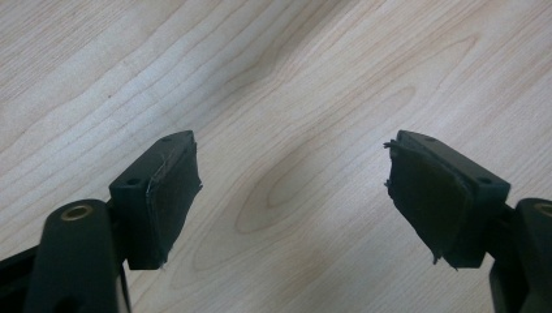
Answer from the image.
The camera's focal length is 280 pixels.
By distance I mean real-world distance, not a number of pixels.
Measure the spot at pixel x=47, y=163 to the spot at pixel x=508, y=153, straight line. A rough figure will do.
The distance is about 25 centimetres.
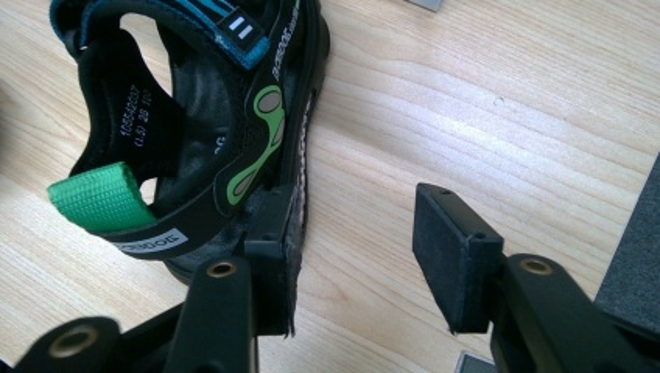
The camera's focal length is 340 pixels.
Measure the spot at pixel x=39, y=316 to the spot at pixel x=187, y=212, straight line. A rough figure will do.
The distance is about 15 centimetres.
